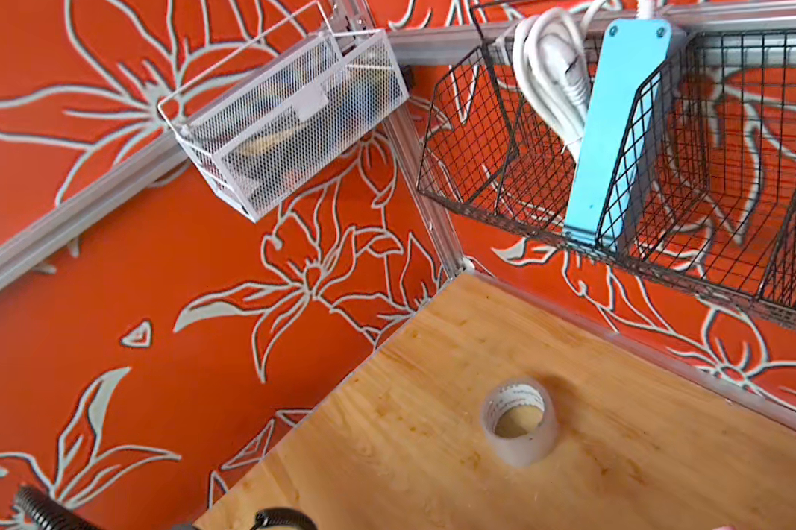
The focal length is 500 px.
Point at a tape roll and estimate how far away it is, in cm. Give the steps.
Pixel: (519, 449)
Endpoints: (502, 385), (539, 459)
Size in pixels = √((539 - 502)² + (459 - 385)²) = 83 px
Real size ≈ 10.2 cm
Depth = focal length × real size / size in pixels = 500 × 10.2 / 83 = 61.4 cm
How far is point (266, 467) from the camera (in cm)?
79.2
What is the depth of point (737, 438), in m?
0.548
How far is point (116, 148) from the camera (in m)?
0.605
